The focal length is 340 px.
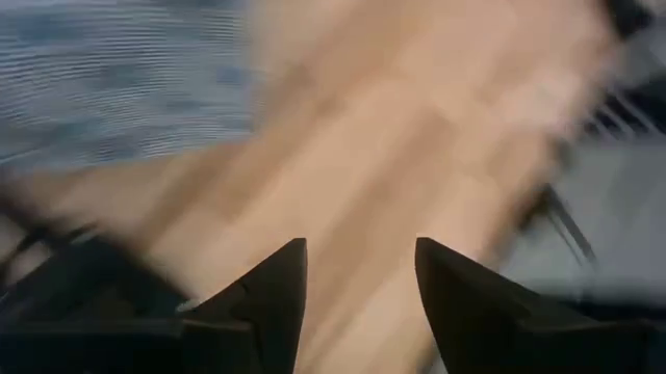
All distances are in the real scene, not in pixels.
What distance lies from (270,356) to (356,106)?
1.305ft

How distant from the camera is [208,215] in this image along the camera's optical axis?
35.8 centimetres

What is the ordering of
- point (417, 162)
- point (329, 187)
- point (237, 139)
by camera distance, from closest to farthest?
point (237, 139)
point (329, 187)
point (417, 162)

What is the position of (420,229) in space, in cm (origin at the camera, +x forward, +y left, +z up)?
(48.1, -12.2, -5.5)

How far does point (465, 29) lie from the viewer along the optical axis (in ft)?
1.685

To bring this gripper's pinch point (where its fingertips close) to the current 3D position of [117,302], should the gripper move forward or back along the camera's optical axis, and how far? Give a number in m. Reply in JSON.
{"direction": "forward", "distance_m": 0.193}

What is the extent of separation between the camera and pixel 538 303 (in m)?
0.064

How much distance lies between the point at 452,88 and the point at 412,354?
15.52 inches

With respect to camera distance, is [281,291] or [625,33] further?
[625,33]

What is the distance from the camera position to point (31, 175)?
0.293m

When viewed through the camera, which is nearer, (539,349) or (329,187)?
(539,349)

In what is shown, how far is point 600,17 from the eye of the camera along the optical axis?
0.669 meters

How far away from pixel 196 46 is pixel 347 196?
0.240 m

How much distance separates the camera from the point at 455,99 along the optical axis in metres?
0.505

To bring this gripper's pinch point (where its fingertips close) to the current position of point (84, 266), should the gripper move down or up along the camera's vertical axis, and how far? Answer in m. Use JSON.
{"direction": "down", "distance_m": 0.050}

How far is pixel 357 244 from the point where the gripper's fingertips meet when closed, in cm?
33.3

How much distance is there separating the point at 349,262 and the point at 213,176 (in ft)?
0.645

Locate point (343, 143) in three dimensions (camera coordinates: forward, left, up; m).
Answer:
(0.427, -0.011, 0.059)

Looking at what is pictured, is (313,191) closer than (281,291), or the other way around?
(281,291)

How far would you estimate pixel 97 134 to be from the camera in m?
0.314

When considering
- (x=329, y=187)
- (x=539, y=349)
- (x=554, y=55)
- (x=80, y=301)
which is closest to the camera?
(x=539, y=349)

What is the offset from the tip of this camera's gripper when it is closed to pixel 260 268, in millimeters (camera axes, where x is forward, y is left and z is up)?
(-30, 28, 1)

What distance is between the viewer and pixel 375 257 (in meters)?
0.449

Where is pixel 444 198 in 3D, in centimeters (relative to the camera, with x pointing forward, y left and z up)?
(49.9, -16.2, -1.2)

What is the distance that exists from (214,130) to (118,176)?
4.03 inches

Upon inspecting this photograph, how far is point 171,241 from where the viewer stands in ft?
1.123
